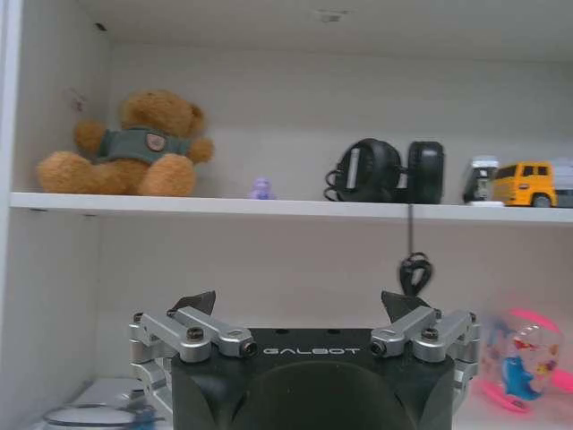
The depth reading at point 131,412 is 51.8 cm.
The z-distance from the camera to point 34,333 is 48.5 cm.
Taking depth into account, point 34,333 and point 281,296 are 39.2 cm apart.
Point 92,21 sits 61.3 cm from the camera.
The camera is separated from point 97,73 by 63.8 cm.
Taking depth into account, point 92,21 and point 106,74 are 9.1 cm apart.
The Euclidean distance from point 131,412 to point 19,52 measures 51.7 cm.
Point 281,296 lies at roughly 67.5 cm from the camera.
